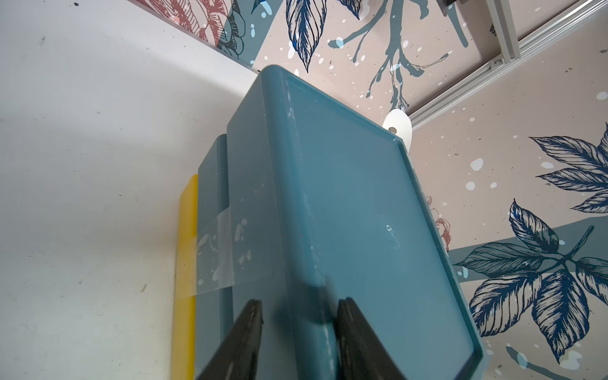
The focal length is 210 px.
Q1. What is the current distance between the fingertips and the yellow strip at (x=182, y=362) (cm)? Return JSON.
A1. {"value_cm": 17.2}

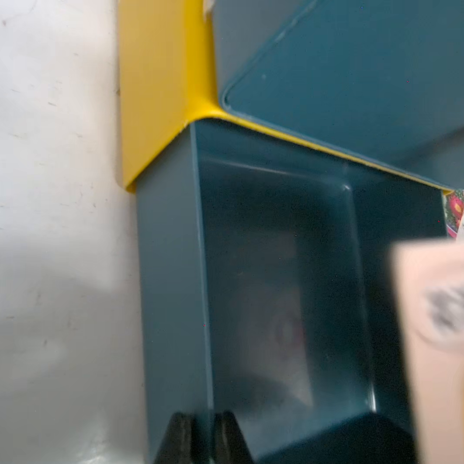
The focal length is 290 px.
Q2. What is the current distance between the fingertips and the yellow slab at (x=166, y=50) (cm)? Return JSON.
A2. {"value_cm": 11.0}

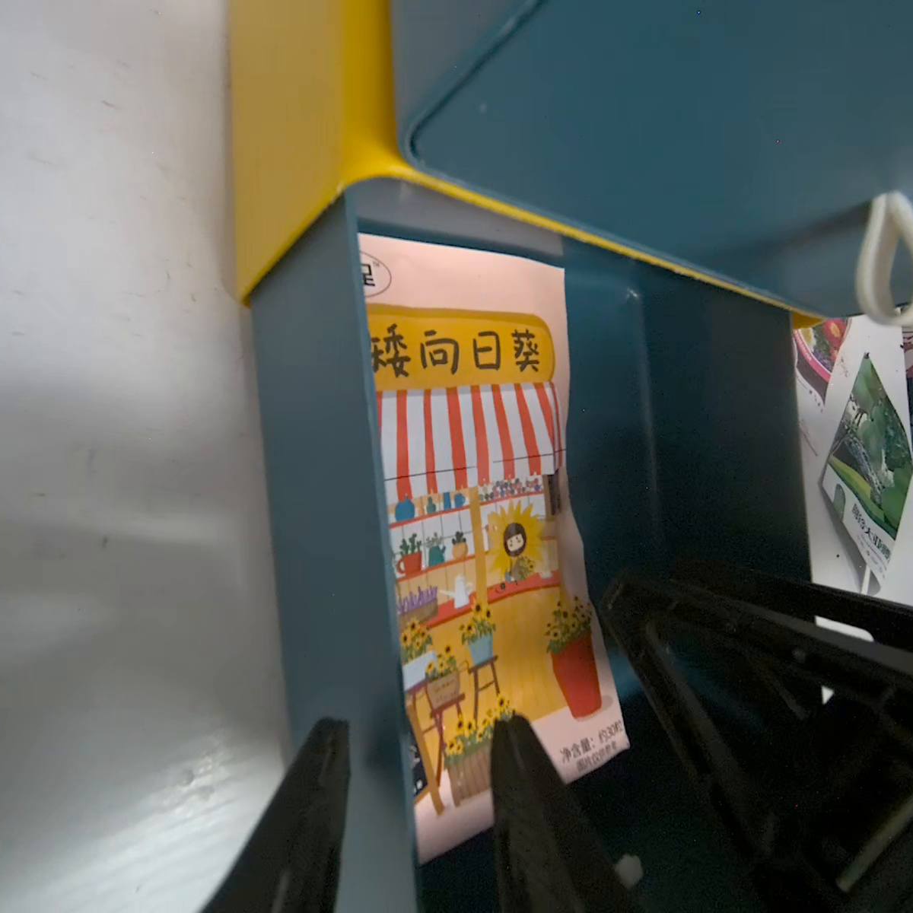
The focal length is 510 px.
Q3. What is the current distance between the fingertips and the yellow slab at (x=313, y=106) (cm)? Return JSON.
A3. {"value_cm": 10.8}

